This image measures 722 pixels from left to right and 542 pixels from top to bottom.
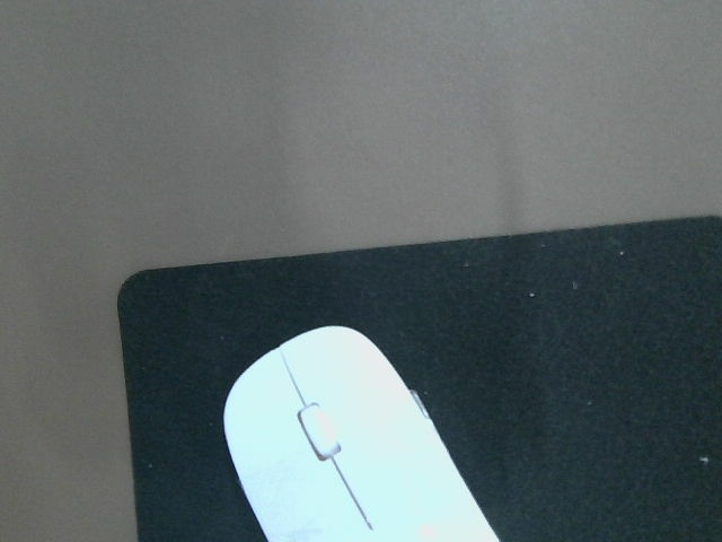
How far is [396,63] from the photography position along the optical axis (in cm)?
17.3

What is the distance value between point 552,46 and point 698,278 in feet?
0.29

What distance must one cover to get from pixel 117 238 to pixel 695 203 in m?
0.19

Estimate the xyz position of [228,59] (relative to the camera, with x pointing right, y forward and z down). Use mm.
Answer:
(-44, 173, -71)

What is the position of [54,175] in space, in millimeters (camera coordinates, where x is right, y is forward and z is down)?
(-102, 173, -32)

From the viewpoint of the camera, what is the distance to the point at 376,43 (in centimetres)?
17.3

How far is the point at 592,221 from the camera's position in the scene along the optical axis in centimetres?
17.2

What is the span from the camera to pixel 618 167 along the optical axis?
0.566ft

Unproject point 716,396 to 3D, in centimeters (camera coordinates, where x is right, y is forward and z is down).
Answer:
(11.6, 17.0, 4.0)

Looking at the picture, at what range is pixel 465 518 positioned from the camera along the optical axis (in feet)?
0.49

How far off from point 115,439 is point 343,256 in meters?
0.10

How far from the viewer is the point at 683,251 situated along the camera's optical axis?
171 millimetres

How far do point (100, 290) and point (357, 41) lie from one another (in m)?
0.12

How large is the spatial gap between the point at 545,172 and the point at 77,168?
0.15 meters

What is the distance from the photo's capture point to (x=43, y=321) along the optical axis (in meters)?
0.17

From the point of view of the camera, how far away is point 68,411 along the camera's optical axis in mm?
173

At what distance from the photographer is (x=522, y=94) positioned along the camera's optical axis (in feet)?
0.57

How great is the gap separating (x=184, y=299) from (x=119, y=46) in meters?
0.09
